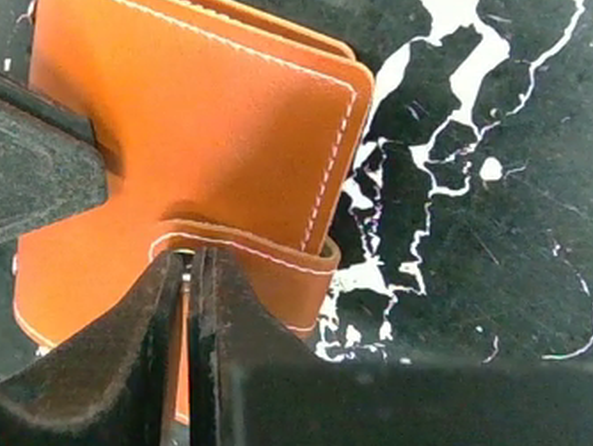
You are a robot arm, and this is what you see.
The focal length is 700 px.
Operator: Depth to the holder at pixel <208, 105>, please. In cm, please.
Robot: ~13.6 cm
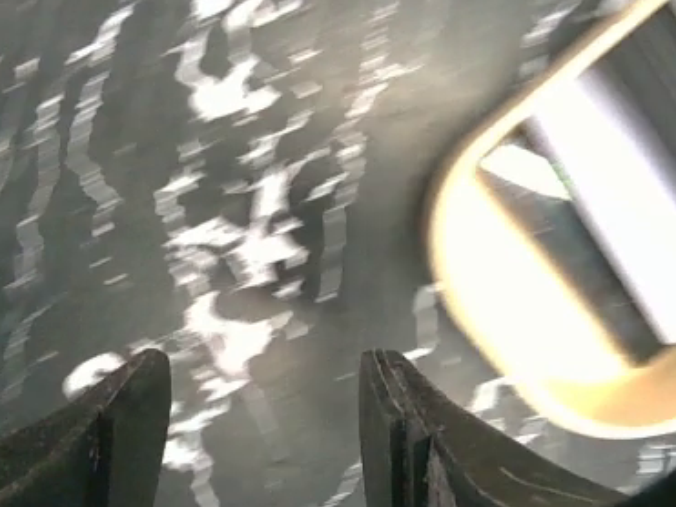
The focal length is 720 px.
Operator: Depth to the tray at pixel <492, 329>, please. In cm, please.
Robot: ~24.5 cm
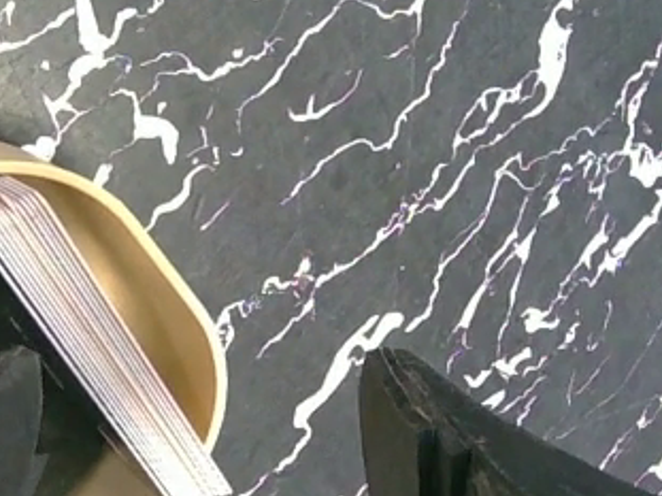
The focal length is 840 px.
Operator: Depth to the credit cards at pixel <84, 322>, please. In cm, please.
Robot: ~15.3 cm
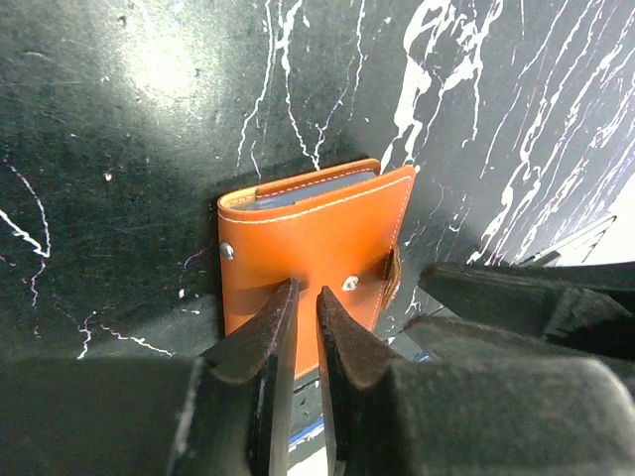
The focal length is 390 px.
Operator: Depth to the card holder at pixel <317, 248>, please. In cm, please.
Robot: ~14.2 cm
